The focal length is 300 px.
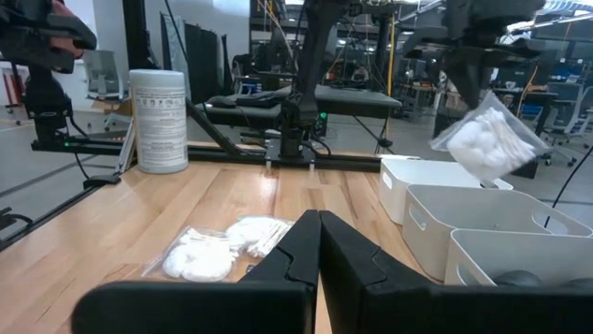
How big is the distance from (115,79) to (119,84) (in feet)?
0.225

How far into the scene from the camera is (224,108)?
3.673 feet

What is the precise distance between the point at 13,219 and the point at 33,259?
11.9cm

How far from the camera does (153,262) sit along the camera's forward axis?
361 mm

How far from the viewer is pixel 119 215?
459 mm

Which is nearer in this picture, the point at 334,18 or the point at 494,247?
the point at 494,247

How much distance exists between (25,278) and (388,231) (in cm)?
46.6

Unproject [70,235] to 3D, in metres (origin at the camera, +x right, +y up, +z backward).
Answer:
(-0.308, -0.093, -0.402)

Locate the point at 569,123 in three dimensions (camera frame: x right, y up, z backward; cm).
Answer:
(322.9, 50.9, -356.3)

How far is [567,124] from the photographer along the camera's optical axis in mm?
3582

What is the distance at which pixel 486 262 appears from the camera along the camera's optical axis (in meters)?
0.342

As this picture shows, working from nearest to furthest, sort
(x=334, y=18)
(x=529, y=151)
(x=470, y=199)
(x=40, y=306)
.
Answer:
1. (x=40, y=306)
2. (x=529, y=151)
3. (x=470, y=199)
4. (x=334, y=18)

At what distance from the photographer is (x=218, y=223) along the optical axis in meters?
0.464

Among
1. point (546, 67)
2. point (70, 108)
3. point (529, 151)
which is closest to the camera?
point (529, 151)

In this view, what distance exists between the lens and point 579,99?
11.515 ft

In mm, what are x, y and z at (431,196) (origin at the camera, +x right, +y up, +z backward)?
(208, -45, -464)

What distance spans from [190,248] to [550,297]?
0.377m

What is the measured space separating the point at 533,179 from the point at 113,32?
5.041 m

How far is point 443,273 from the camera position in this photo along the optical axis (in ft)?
1.177

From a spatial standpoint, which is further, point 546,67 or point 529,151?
point 546,67

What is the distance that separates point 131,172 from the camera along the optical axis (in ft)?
2.064

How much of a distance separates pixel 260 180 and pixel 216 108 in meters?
0.566

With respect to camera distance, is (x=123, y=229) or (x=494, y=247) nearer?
(x=494, y=247)
